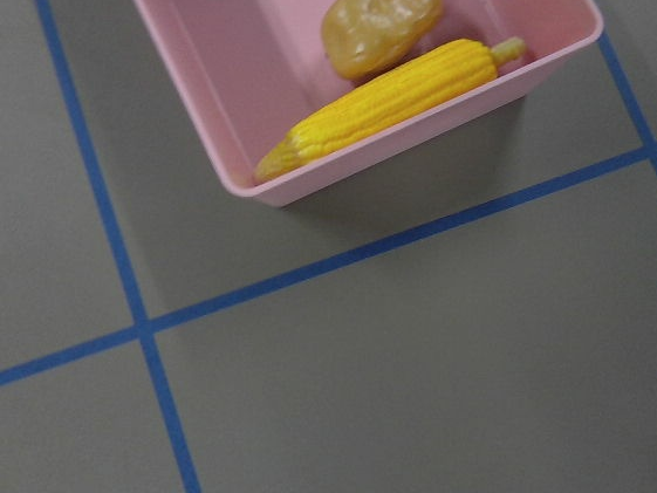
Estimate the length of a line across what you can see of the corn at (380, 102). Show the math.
Physical size ≈ 20.0 cm
Edges: (263, 157), (518, 39)
Size in pixels = √((518 − 263)² + (157 − 39)²) = 281 px
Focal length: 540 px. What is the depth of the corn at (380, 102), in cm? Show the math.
Distance from the camera = focal length × physical size / size in pixels = 540 × 20.0 / 281 = 38.4 cm
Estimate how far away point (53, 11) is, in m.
0.414
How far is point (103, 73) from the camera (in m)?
0.409
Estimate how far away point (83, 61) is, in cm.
40.9
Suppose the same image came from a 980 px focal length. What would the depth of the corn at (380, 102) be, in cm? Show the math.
Distance from the camera = focal length × physical size / size in pixels = 980 × 20.0 / 281 = 69.8 cm
